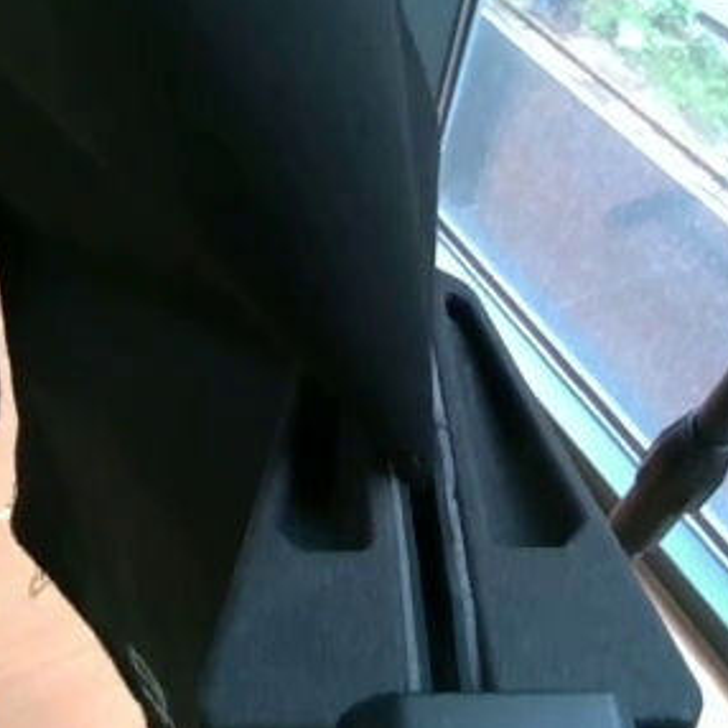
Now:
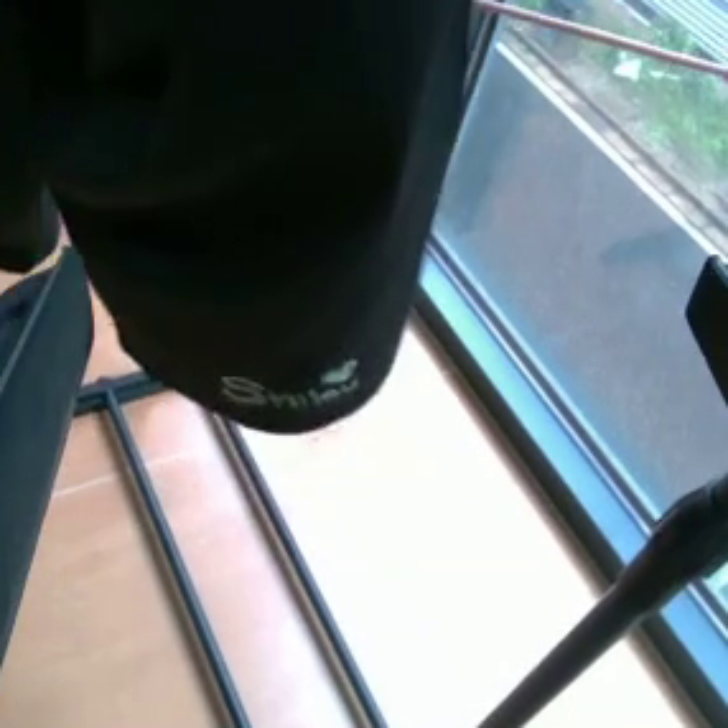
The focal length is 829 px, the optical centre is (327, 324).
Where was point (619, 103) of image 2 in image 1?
[623, 73]
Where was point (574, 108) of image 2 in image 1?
[578, 82]
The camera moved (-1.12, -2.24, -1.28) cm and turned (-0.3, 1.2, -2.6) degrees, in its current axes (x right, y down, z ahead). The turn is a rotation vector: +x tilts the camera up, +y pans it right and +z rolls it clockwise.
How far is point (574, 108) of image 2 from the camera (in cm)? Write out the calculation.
In image 1: (578, 82)
Lens distortion: small
Without the rotation = (578, 82) rotated by (0.3, -1.2, 2.6) degrees = (570, 90)
Disparity in y = 90 − 108 = -18 px
Pixels from centre = 90 − 324 = -234 px
Depth = (focal length × move down − pixels from centre × move ahead) ÷ disparity = (829 × (-2.24) − (-234) × (-1.28)) ÷ (-18) = (-1856.96 − 299.52) ÷ (-18) = -2156.48 ÷ (-18) = 119.8 cm
